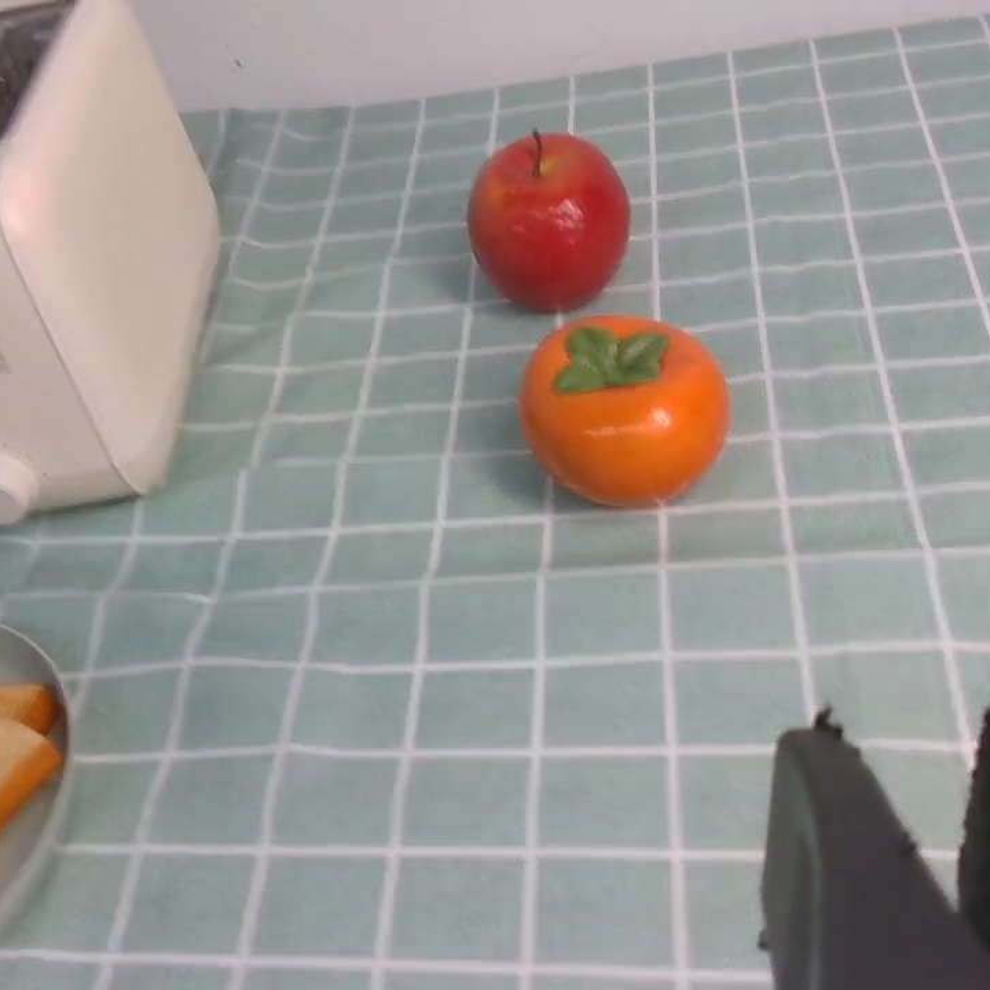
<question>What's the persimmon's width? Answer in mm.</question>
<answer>Roughly 83 mm.</answer>
